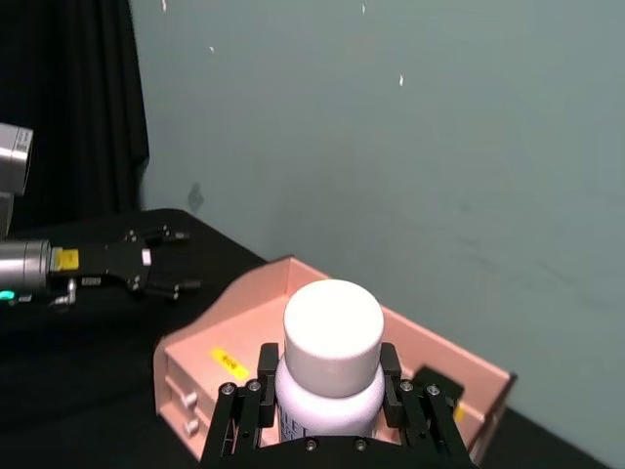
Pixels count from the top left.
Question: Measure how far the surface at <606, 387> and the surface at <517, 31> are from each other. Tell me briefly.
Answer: It's about 0.403 meters.

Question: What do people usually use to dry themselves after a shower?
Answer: A towel

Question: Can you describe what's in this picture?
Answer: A gripper holds a white bottle in front of a pink organizer on a black-covered table, with another robot arm at the left and a grey wall behind.

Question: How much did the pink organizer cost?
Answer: I can't tell its price from the photo.

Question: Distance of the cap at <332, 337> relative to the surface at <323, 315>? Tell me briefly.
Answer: 0.010 meters

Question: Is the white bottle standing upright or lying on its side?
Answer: Standing upright

